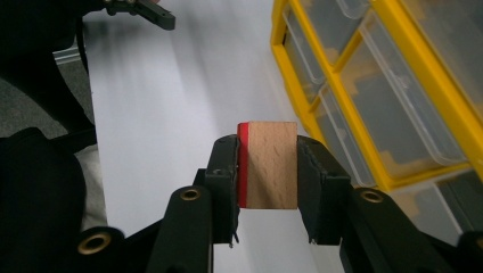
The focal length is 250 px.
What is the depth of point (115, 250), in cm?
5.2
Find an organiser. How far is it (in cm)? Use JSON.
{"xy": [340, 133], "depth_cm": 25.9}
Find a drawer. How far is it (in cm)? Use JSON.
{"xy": [416, 145], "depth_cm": 17.9}
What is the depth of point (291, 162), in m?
0.082
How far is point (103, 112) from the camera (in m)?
0.367
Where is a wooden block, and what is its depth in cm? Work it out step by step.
Location: (267, 154)
Edges: (267, 122), (267, 208)
Span in the image = 208 - 122 = 86 px
Actual span: about 2.9 cm
Depth = focal length * actual span / span in the image = 250 * 2.9 / 86 = 8.4 cm
